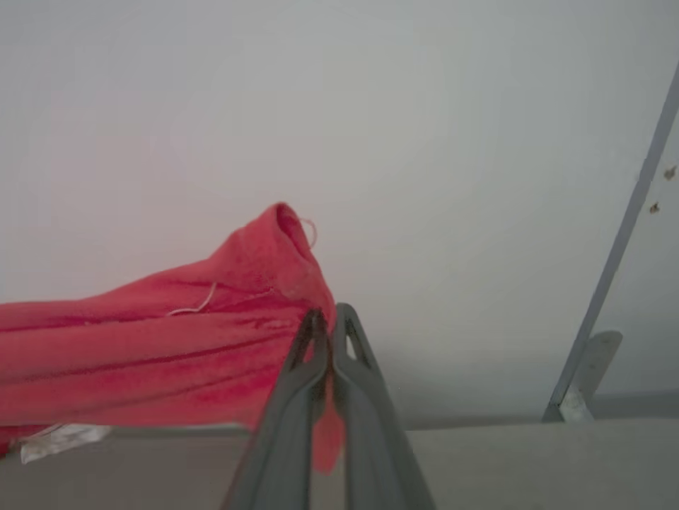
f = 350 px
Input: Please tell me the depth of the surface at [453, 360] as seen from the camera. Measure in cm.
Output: 42.1 centimeters
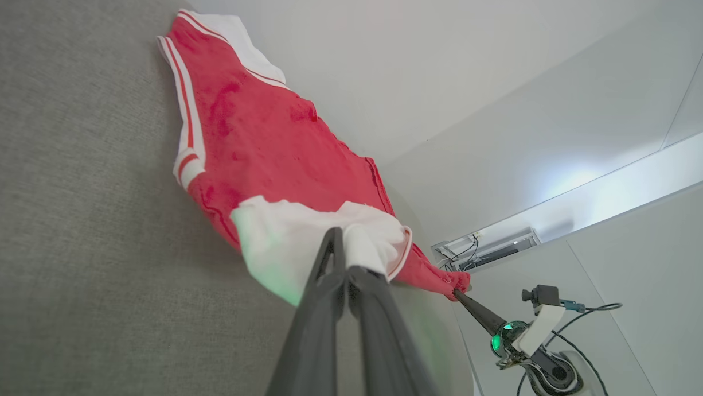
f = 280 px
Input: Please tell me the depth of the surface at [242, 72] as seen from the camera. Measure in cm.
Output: 27.3 centimeters
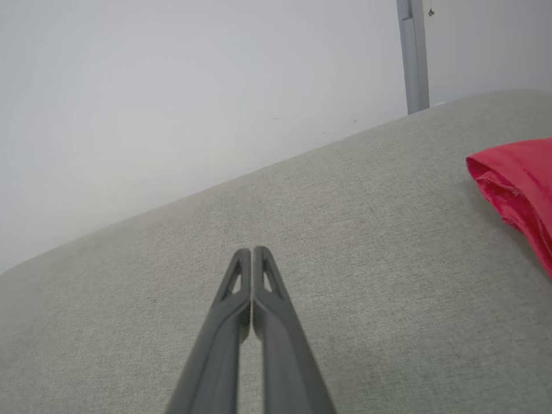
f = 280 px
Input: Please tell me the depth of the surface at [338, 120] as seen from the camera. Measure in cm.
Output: 60.8 centimeters
